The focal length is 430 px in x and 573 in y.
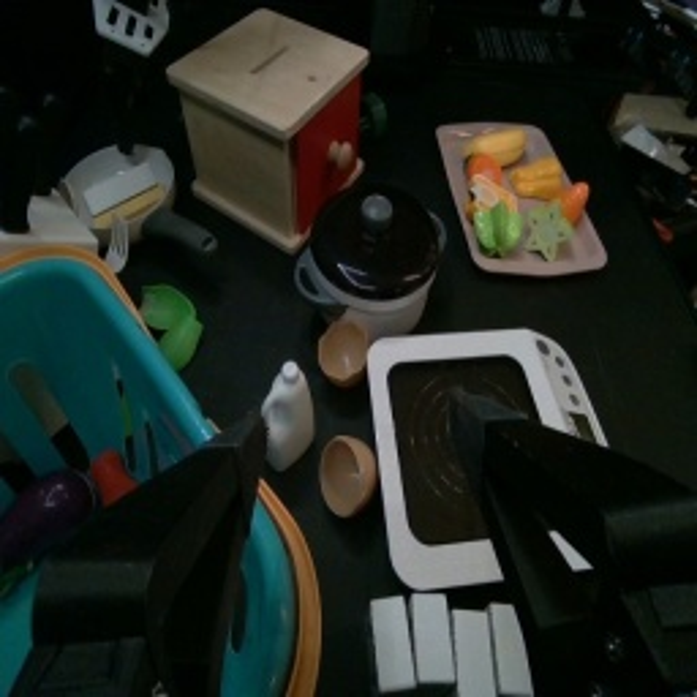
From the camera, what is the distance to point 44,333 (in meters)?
0.260

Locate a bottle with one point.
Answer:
(284, 415)

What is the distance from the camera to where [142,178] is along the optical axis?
0.444m

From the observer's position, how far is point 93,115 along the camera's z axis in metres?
0.572

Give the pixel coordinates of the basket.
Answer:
[83, 409]

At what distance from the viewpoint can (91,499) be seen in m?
0.286

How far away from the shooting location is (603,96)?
0.672 m

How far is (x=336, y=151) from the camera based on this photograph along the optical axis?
46.0 centimetres

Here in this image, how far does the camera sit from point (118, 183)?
1.433ft
